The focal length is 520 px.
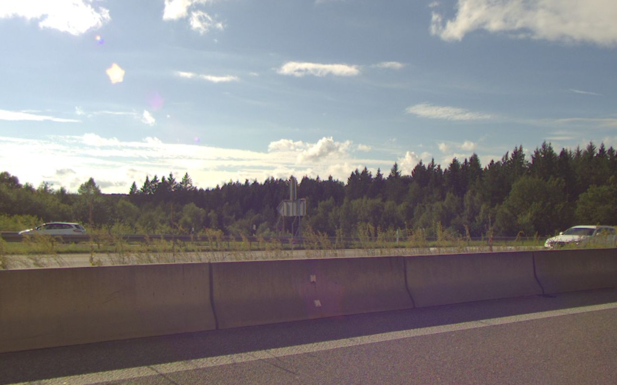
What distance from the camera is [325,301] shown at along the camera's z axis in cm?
760

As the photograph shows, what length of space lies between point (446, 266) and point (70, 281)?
20.6 feet

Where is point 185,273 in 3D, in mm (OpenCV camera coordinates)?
(-1574, 1001, 6470)

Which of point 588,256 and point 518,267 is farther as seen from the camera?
point 588,256

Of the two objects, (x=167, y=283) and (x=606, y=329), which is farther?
(x=606, y=329)

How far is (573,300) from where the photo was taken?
366 inches

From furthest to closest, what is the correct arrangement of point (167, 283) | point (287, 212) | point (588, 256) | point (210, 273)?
point (287, 212) > point (588, 256) > point (210, 273) > point (167, 283)

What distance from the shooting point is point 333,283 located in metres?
7.86

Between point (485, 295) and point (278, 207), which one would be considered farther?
point (278, 207)

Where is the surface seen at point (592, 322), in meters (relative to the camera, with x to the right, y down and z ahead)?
(3.98, 1.77, 7.63)

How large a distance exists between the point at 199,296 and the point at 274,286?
1.13 meters

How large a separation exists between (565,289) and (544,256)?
711mm

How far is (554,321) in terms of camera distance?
7517 millimetres

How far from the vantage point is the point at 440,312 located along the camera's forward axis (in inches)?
312

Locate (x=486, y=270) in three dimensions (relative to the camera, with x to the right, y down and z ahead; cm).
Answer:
(327, 139, 990)

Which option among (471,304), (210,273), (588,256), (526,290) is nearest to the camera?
(210,273)

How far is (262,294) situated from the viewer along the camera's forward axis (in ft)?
23.2

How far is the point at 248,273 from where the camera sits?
7010 mm

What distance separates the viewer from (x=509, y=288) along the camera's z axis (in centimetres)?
1000

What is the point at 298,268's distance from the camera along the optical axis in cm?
752

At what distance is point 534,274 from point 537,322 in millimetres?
3551

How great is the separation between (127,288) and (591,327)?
19.9ft

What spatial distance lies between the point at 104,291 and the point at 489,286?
6.90 metres
